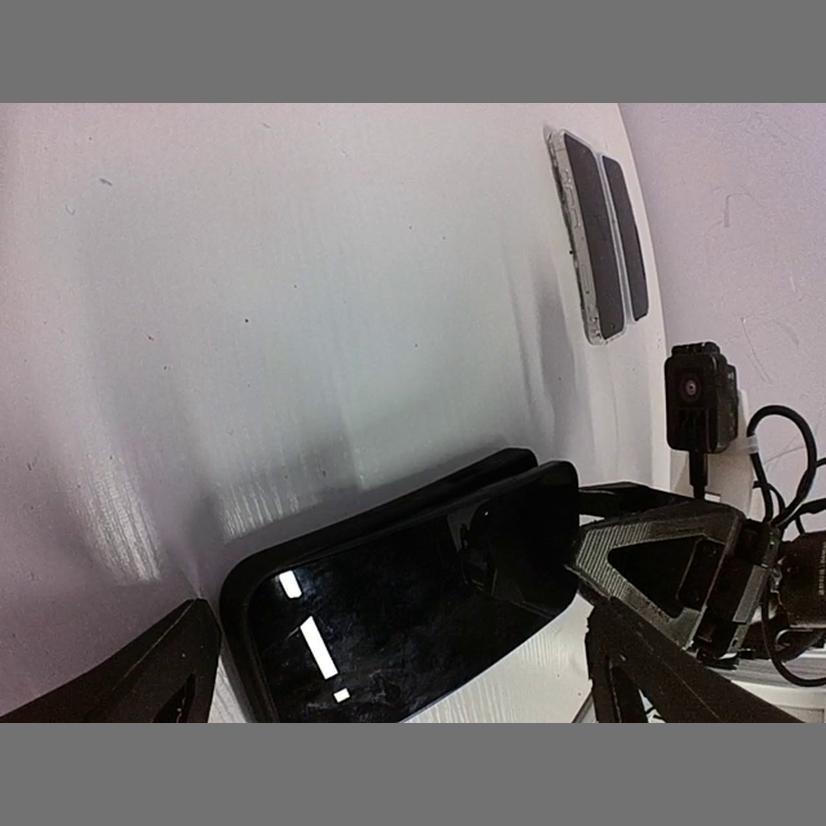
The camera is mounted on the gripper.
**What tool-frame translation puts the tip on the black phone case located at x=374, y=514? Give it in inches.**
Left 0.3 inches / up 0.1 inches / forward 1.6 inches

